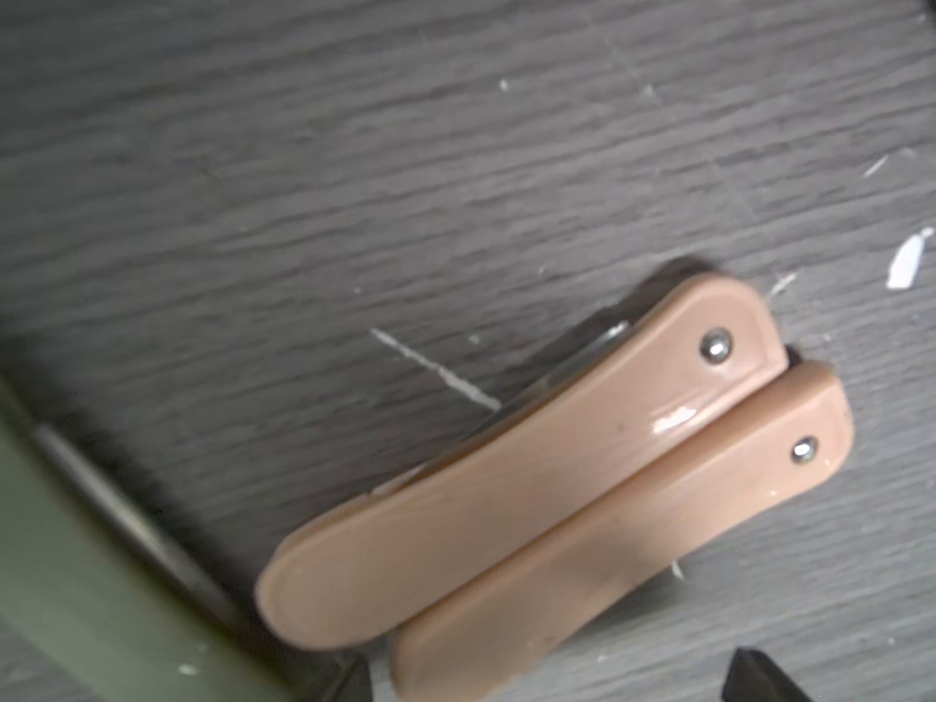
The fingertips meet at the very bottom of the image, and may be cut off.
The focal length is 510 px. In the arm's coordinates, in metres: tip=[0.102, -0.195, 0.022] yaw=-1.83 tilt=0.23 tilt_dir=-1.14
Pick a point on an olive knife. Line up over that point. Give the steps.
Olive knife: at (38, 525)
Where the gripper would land: (536, 663)
Gap right in the image ≈ -0.078 m
Gap up in the image ≈ 0.036 m
Image right, in the arm's axes = (cos(yaw), sin(yaw)) = (cos(-1.83), sin(-1.83)) = (-0.256, -0.967)
Image up, in the arm's axes = (-sin(yaw), cos(yaw)) = (0.967, -0.256)
Move = gap right × image right + gap up × image up = -0.078 × (-0.256, -0.967) + 0.036 × (0.967, -0.256) = (0.055, 0.066) m
Goal = tip + move = (0.102, -0.195) + (0.055, 0.066) = (0.157, -0.129) m
Distance to move = √(0.055² + 0.066²) = 0.086 m
Lined up already (within 0.02 m)? 0.086 ≥ 0.02, so no
